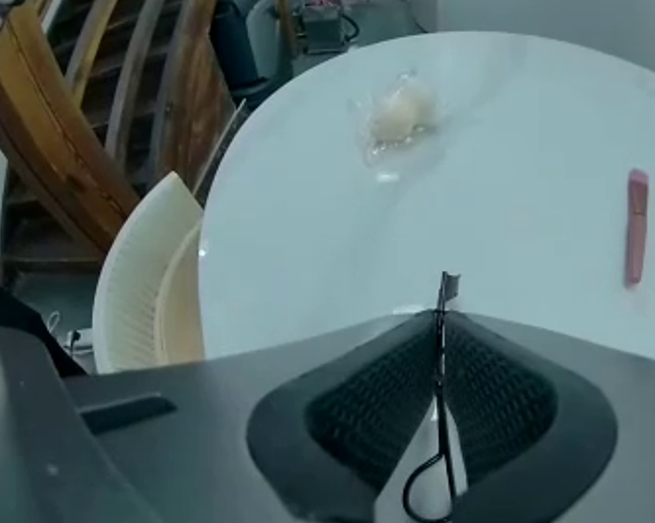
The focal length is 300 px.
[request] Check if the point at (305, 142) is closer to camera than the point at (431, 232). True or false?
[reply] false
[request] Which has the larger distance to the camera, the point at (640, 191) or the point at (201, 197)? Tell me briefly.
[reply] Probably the point at (201, 197).
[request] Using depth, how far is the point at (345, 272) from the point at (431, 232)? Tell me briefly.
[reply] It comes to 2.2 inches.
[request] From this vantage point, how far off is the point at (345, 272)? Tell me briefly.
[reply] Somewhere near 6.9 inches.
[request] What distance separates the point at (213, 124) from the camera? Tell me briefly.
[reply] Depth: 55.9 inches.
